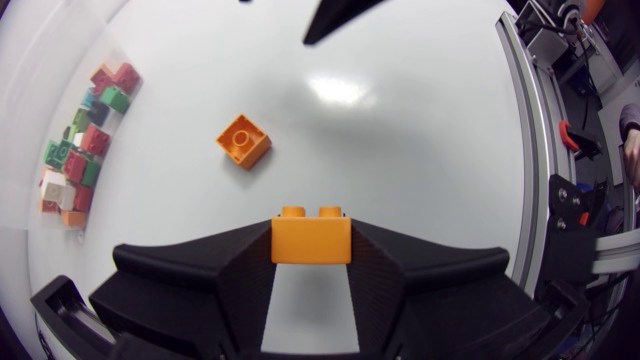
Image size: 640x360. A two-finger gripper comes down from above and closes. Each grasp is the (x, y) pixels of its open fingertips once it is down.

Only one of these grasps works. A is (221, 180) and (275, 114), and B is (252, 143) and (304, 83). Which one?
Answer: A

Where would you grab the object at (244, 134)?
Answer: [[229, 166], [268, 127]]

